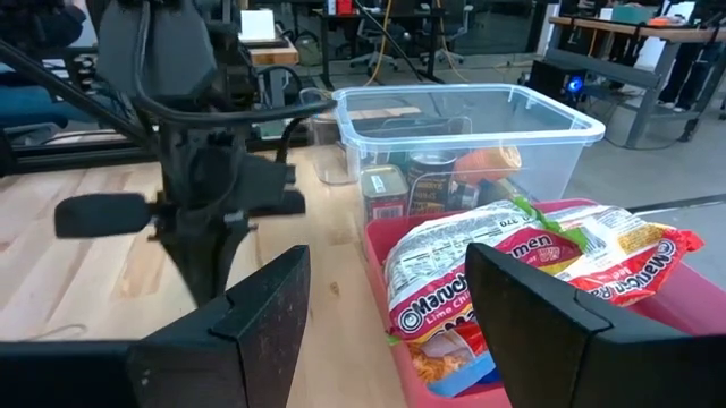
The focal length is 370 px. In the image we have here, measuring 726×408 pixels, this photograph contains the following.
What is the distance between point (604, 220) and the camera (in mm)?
288

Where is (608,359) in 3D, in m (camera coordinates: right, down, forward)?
(0.040, 0.025, 0.060)

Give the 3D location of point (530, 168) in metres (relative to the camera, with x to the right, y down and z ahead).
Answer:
(0.165, -0.037, 0.363)

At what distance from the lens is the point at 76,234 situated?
0.230 meters

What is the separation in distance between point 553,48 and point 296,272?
12.975ft

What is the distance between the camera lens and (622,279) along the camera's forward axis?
25.6 centimetres

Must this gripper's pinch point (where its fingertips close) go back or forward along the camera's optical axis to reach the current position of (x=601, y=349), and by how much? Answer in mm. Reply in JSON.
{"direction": "back", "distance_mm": 48}

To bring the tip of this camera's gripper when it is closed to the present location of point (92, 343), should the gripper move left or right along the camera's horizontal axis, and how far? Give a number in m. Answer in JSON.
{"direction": "left", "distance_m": 0.036}

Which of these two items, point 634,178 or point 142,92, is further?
point 634,178

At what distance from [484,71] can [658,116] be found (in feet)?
5.834

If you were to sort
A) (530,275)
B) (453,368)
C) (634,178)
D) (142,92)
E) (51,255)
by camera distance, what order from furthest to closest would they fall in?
(634,178) > (51,255) > (453,368) > (142,92) > (530,275)

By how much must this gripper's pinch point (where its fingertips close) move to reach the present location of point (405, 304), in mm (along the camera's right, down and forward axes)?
(16, 44, 125)

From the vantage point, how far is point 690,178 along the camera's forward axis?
2.383 metres

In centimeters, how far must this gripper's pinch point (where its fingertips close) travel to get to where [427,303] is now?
13.2

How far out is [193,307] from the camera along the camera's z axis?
0.349 metres

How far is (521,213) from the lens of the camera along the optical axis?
270 mm

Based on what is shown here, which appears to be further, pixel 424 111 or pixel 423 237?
pixel 424 111

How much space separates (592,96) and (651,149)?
0.634m

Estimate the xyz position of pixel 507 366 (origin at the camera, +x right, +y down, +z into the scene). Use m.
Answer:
(0.036, 0.041, 0.092)

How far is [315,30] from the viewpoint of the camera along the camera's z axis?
443.7cm

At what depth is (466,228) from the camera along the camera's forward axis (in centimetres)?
26.8

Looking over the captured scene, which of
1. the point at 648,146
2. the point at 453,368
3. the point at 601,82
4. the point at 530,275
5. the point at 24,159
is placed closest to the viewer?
the point at 530,275

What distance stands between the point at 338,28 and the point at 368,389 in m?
4.662

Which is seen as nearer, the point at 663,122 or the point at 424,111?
the point at 424,111

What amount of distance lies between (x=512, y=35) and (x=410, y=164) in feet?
16.929

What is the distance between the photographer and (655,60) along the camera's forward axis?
275.6 cm

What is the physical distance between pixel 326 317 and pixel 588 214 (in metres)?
0.239
